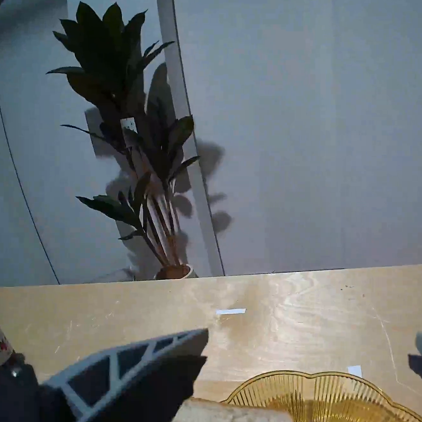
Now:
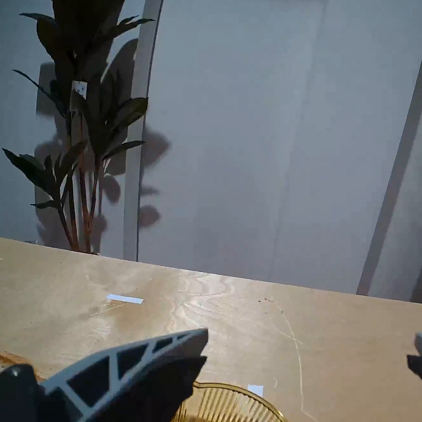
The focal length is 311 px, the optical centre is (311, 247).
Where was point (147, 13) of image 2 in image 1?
[165, 36]
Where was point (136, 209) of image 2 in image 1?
[209, 218]
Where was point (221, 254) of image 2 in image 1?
[294, 240]
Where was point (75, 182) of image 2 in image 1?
[151, 209]
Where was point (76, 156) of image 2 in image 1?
[145, 186]
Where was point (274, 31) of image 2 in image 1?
[289, 12]
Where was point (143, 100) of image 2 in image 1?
[188, 118]
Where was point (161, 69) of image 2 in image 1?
[194, 83]
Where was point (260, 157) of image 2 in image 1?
[308, 139]
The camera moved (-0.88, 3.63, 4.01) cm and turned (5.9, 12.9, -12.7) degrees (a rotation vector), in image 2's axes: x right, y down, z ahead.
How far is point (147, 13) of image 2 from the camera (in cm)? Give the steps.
Same point in image 1: (165, 36)
Lens distortion: too large to triangulate
Estimated depth ~ 122.4 cm
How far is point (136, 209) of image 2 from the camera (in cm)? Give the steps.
Same point in image 1: (209, 218)
Lens distortion: too large to triangulate
Estimated depth ~ 163.9 cm
